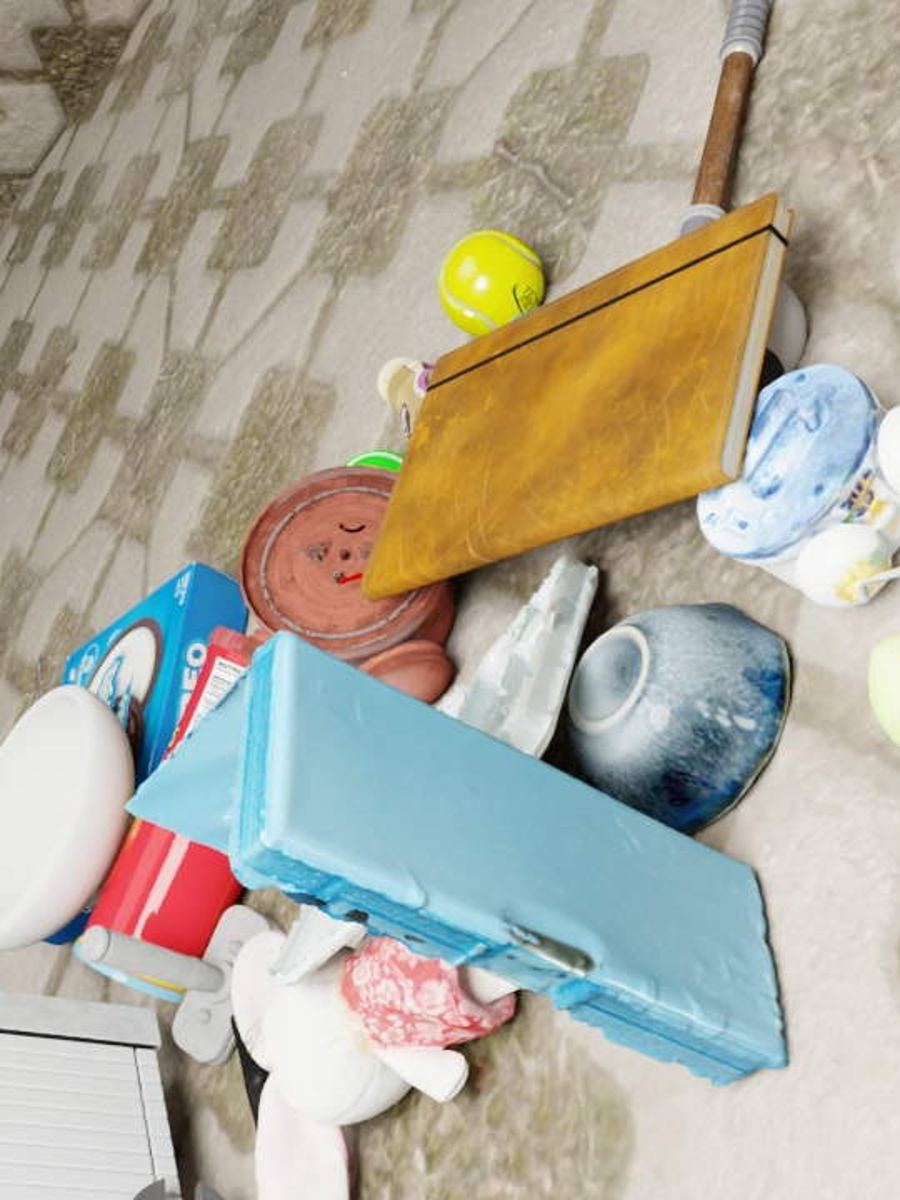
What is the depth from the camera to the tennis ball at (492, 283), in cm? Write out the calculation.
Opposite edges: (437, 283), (546, 283)
Real size across the line of sight ≈ 6.8 cm
Size in the image = 546 - 437 = 109 px
Focal length ≈ 1530 px
Depth = focal length * real size / size in the image = 1530 * 6.8 / 109 = 95.4 cm
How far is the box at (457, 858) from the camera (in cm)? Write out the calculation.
Opposite edges: (173, 750), (785, 1058)
Real size across the line of sight ≈ 25.0 cm
Size in the image = sqrt((785 - 173)^2 + (1058 - 750)^2) = 685 px
Depth = focal length * real size / size in the image = 1530 * 25.0 / 685 = 55.8 cm
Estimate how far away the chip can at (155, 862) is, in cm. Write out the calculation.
Opposite edges: (247, 638), (102, 974)
Real size across the line of sight ≈ 22.3 cm
Size in the image = sqrt((247 - 102)^2 + (974 - 638)^2) = 366 px
Depth = focal length * real size / size in the image = 1530 * 22.3 / 366 = 93.2 cm
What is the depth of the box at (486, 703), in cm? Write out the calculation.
Opposite edges: (596, 593), (272, 977)
Real size across the line of sight ≈ 23.5 cm
Size in the image = sqrt((596 - 272)^2 + (977 - 593)^2) = 502 px
Depth = focal length * real size / size in the image = 1530 * 23.5 / 502 = 71.6 cm
